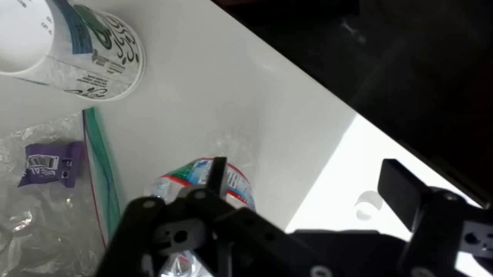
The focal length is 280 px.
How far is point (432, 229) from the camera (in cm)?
8.9
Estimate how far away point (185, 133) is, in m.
0.308
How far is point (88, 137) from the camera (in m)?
0.300
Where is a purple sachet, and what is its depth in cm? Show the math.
Pixel: (54, 161)
Edges: (50, 181), (51, 144)
Size in pixels = sqrt((51 - 50)^2 + (181 - 144)^2) = 37 px
Physical size: about 3.8 cm
Depth = focal length * physical size / size in pixels = 280 * 3.8 / 37 = 28.8 cm
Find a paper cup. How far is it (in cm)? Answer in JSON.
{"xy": [72, 49], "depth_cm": 19.2}
